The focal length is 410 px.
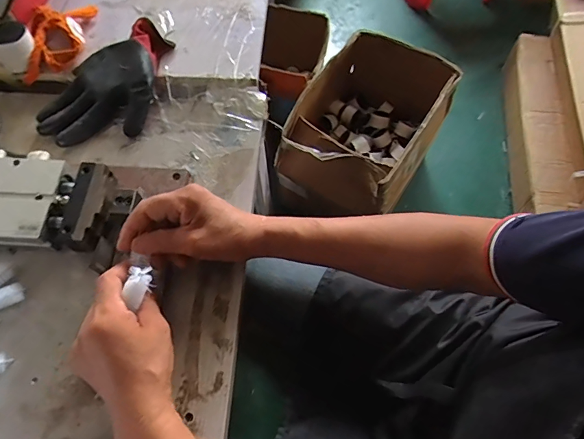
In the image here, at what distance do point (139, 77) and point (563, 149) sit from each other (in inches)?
50.83

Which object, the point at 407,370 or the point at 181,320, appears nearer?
the point at 181,320

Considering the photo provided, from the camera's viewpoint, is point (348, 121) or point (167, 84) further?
point (348, 121)

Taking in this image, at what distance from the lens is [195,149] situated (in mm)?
533

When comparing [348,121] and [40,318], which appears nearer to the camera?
[40,318]

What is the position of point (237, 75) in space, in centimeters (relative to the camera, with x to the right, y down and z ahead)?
(-7.5, -19.9, 56.2)

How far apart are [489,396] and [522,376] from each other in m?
0.042

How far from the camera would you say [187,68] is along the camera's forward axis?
0.569 meters

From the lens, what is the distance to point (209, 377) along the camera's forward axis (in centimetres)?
41.2

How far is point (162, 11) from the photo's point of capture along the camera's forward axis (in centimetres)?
61.4

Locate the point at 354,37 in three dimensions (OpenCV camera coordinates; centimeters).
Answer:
(17.1, -50.1, 112.1)

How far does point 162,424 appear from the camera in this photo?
339mm

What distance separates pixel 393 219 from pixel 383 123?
889 mm

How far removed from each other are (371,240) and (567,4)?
69.54 inches

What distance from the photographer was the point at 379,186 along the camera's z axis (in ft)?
3.055

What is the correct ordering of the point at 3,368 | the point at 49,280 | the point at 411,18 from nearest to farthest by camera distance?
the point at 3,368 < the point at 49,280 < the point at 411,18

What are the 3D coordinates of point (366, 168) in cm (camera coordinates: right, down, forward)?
(17.5, -12.0, 95.7)

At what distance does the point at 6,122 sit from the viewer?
1.860 ft

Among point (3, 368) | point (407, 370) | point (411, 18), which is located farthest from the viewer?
point (411, 18)

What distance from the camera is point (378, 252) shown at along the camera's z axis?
17.25 inches

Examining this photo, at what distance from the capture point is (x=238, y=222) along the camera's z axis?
1.350 ft

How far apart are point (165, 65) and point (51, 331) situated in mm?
369

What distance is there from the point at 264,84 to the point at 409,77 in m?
0.414
